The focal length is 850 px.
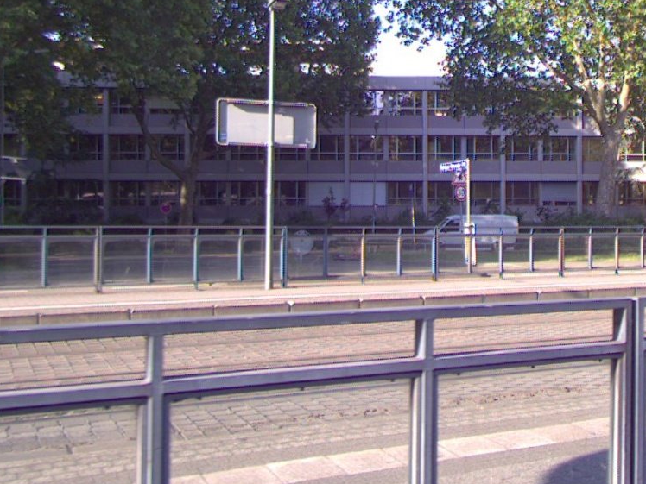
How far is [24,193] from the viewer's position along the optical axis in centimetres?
6206

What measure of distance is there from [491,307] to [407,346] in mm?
3510

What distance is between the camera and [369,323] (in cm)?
1123

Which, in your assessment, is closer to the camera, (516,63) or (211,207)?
(516,63)

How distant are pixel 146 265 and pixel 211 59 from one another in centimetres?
3228

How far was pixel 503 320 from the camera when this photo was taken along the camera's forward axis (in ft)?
37.4

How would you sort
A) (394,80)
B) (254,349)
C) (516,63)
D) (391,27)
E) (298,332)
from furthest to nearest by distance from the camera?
(394,80) > (391,27) > (516,63) > (298,332) > (254,349)

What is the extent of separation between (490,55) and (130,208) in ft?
97.7

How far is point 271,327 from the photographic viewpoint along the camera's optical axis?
1086cm

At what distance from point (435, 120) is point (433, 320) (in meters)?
49.3

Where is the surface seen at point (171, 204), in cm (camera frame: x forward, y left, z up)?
(6114, 1023, 260)

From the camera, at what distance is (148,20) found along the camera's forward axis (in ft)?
90.2

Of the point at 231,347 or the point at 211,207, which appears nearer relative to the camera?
the point at 231,347

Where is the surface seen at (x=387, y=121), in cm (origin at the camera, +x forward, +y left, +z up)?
(5958, -461, 816)

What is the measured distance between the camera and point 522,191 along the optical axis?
59.4 m

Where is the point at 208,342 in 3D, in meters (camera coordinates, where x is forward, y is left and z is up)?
(9.80, 1.23, -1.06)

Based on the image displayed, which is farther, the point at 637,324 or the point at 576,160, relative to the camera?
the point at 576,160

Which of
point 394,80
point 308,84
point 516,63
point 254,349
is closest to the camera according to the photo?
point 254,349

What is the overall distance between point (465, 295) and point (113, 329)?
490 centimetres

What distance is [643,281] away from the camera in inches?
543

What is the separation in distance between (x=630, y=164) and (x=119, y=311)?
49.4 meters

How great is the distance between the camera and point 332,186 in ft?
198

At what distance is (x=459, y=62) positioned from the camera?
115 ft
